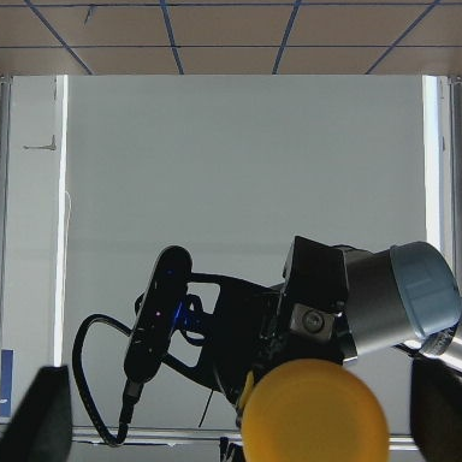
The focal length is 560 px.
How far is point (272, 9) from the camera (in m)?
1.02
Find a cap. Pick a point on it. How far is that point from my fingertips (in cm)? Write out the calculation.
Where the fingertips would meet: pixel (237, 374), depth ≈ 16.0 cm
Cap: pixel (314, 410), depth ≈ 18.2 cm
Forward = object depth - fingertip depth = 18.2 - 16.0 = 2.2 cm
Right of the fingertips ≈ 2.7 cm
Down from the fingertips ≈ 2.0 cm
Straight-line distance = √(forward² + right² + down²) = √(2.2² + 2.7² + 2.0²) = 4.0 cm
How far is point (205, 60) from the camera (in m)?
1.34
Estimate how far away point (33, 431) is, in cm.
11.5
